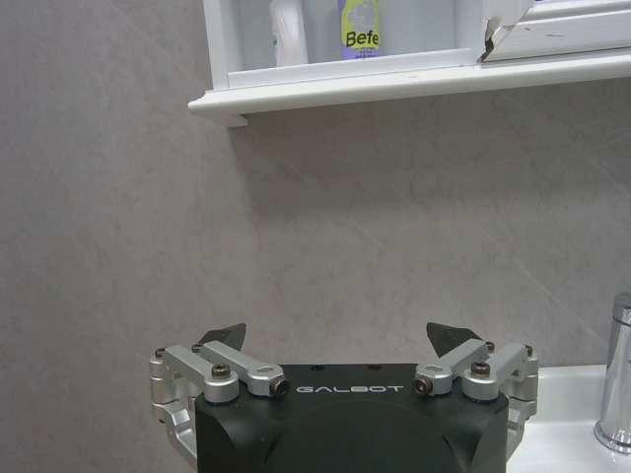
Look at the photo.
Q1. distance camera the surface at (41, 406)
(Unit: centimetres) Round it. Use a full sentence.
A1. The camera sees the surface at (41, 406) at a depth of 61 cm.

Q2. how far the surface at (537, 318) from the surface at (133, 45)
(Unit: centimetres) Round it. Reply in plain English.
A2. Straight-line distance, the surface at (537, 318) to the surface at (133, 45): 66 cm.

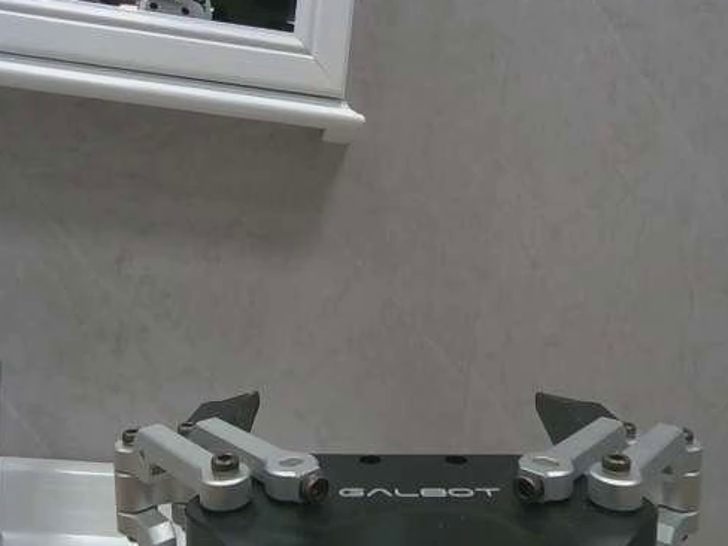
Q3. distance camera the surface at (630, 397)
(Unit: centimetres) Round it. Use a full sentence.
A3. The camera sees the surface at (630, 397) at a depth of 67 cm.

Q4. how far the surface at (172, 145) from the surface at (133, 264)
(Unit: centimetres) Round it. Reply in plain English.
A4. Straight-line distance, the surface at (172, 145) to the surface at (133, 264): 13 cm.

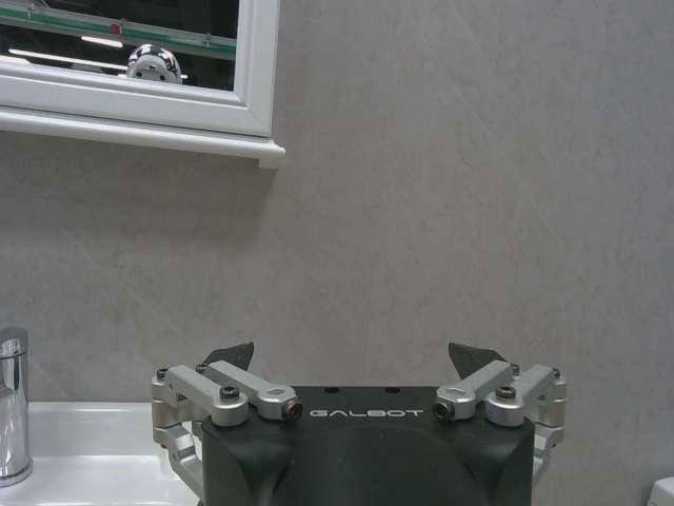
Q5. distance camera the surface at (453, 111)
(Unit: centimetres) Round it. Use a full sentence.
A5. The camera sees the surface at (453, 111) at a depth of 66 cm.

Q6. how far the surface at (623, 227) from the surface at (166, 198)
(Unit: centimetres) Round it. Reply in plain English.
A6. Straight-line distance, the surface at (623, 227) to the surface at (166, 198): 77 cm.

